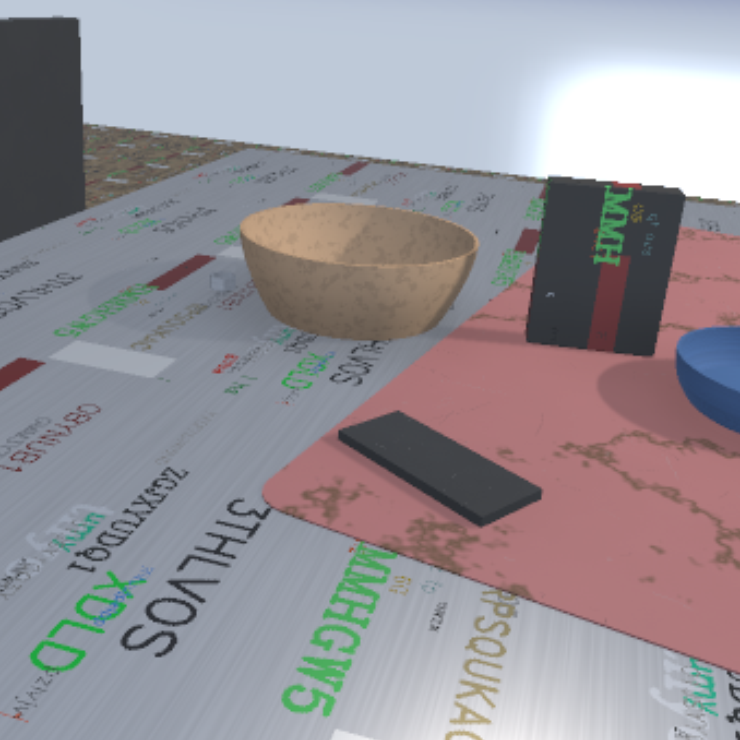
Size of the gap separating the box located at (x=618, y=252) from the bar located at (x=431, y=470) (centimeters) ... 11
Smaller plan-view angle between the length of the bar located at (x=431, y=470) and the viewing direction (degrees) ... 44
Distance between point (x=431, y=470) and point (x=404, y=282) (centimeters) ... 11
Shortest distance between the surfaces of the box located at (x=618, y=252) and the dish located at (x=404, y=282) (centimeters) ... 3
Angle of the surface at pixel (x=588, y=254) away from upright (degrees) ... 0
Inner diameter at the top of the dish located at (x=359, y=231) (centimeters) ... 11
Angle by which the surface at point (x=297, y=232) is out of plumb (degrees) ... 17
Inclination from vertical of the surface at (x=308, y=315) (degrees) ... 26
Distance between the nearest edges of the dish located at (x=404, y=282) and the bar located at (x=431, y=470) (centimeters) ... 7
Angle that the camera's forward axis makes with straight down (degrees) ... 67
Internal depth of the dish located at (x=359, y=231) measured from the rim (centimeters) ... 3
